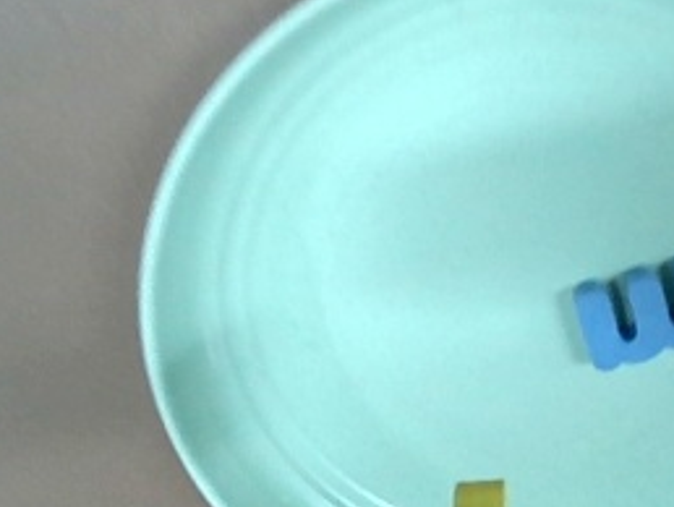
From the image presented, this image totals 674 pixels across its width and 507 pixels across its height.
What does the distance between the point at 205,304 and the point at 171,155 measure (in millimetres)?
39

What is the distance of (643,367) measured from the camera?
26.9 centimetres

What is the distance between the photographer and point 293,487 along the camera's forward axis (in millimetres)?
288

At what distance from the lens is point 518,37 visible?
23.6 cm

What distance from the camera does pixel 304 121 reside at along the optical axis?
0.249m

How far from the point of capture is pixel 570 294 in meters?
0.264

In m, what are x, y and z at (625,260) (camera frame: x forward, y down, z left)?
(0.259, 0.002, -0.076)

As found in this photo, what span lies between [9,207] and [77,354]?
0.144 feet

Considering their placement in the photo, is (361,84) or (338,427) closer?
(361,84)

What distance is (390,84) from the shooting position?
0.245 meters

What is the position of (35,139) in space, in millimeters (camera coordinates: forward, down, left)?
(272, -29, 74)

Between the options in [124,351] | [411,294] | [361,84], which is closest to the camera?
[361,84]

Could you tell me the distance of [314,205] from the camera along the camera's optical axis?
0.854 ft

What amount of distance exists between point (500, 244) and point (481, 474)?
72 millimetres

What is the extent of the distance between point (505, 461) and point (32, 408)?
0.436 ft

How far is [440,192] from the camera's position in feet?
0.844

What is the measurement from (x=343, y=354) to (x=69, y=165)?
8.5 centimetres

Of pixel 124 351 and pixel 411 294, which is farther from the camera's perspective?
pixel 124 351

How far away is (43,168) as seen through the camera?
275 millimetres

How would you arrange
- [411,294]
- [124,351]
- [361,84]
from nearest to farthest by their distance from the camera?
1. [361,84]
2. [411,294]
3. [124,351]

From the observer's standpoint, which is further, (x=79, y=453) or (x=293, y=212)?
(x=79, y=453)

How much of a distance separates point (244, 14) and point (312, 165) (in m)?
0.040

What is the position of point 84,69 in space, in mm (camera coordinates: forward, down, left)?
(264, -45, 60)
